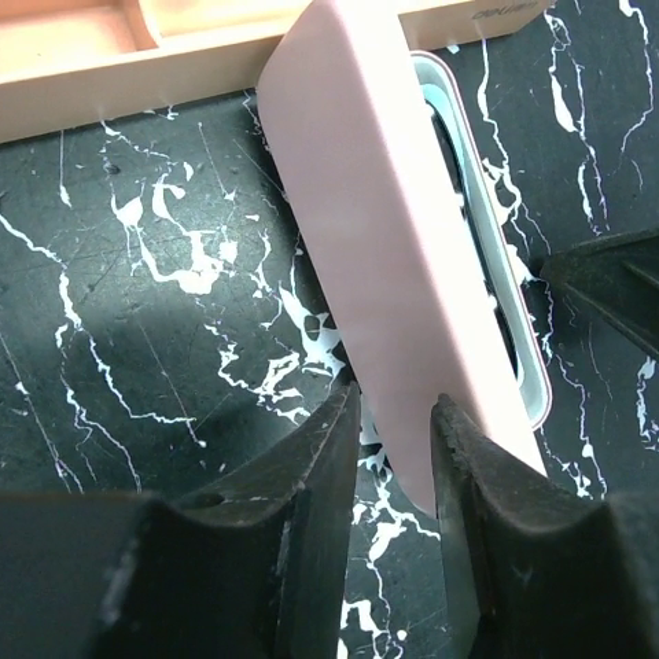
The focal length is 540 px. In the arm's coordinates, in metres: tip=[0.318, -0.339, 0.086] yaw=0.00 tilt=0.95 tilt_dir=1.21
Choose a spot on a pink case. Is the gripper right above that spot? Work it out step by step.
Pink case: pixel (343, 113)
Where the gripper would land: (320, 380)
Error right in the image ≈ -0.015 m, ignoring height (the point only appears right of the landing spot because of the viewpoint)
Error up in the image ≈ 0.076 m
Image right, in the arm's axes = (cos(yaw), sin(yaw)) = (cos(0.00), sin(0.00)) = (1.000, 0.000)
Image up, in the arm's axes = (-sin(yaw), cos(yaw)) = (0.000, 1.000)
Move = error right · image right + error up · image up = -0.015 · (1.000, 0.000) + 0.076 · (0.000, 1.000) = (-0.015, 0.076) m
New position = tip + move = (0.318, -0.339) + (-0.015, 0.076) = (0.303, -0.263) m
Length of the move = √((-0.015)² + 0.076²) = 0.077 m
Lined up (within 0.02 m)? 0.077 ≥ 0.02, so no
